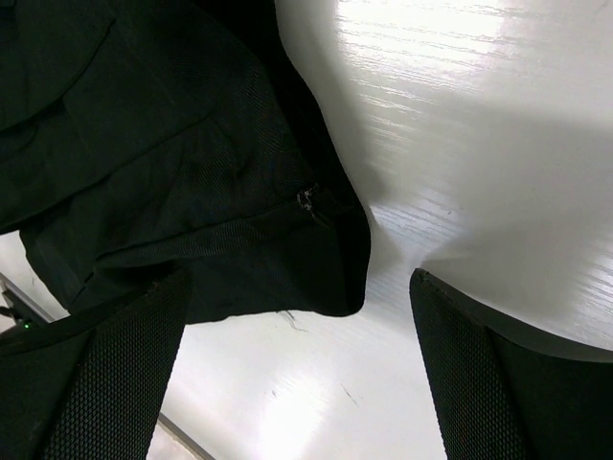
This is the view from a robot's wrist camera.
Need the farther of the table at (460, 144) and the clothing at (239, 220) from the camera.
The clothing.
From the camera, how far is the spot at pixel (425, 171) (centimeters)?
13.0 cm.
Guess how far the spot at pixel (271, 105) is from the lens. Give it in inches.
4.8 in.
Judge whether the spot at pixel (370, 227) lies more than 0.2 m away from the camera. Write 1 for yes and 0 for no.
0
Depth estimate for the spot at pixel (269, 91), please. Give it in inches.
4.8 in.
